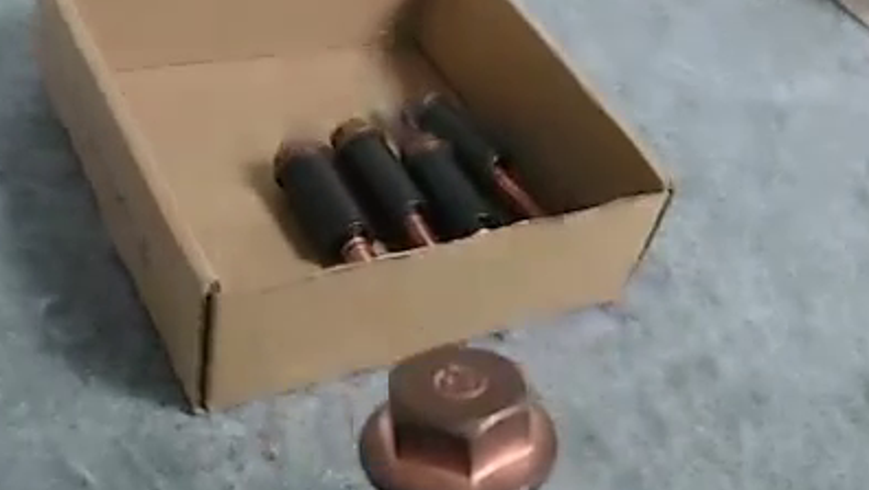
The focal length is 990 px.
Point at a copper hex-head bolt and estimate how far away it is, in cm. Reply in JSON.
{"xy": [455, 427], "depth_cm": 10.0}
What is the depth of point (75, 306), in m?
0.283
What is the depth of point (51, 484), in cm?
24.6
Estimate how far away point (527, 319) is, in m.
0.325
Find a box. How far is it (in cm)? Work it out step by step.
Position in the image: (429, 310)
Edge pixels: (95, 191), (563, 54)
Apparent size = sqrt((563 - 95)^2 + (191 - 54)^2) = 488 px
True size ≈ 15.6 cm
Depth = focal length * true size / apparent size = 990 * 15.6 / 488 = 31.6 cm
